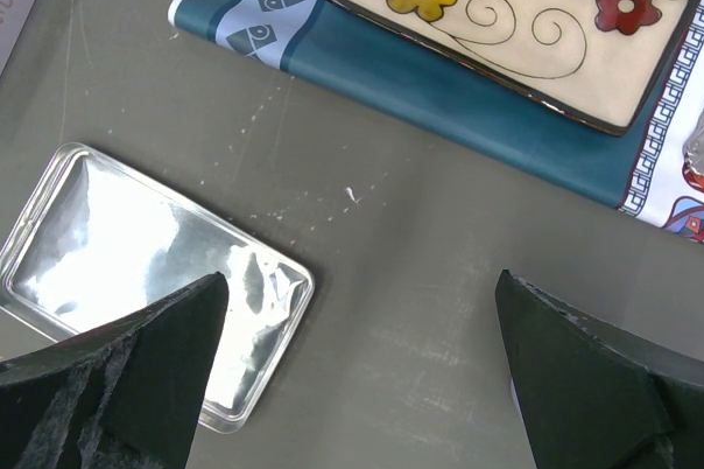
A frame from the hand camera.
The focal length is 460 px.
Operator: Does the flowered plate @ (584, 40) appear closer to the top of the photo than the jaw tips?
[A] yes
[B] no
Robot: [A] yes
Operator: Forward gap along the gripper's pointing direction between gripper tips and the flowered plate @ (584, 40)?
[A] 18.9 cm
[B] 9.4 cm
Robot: [A] 18.9 cm
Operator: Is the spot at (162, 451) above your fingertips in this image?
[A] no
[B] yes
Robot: [A] no
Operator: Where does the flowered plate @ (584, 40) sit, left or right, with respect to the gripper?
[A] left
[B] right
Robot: [B] right
